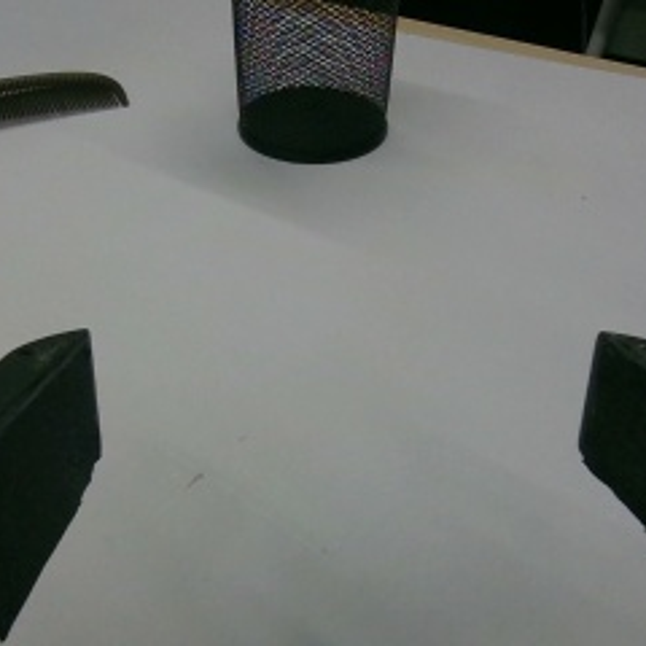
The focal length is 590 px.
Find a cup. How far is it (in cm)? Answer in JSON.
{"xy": [313, 44], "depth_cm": 26.0}
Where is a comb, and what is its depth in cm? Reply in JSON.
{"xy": [12, 100], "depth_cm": 33.3}
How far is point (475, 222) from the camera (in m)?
0.262
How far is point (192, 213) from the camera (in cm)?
26.7
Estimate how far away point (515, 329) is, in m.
0.214
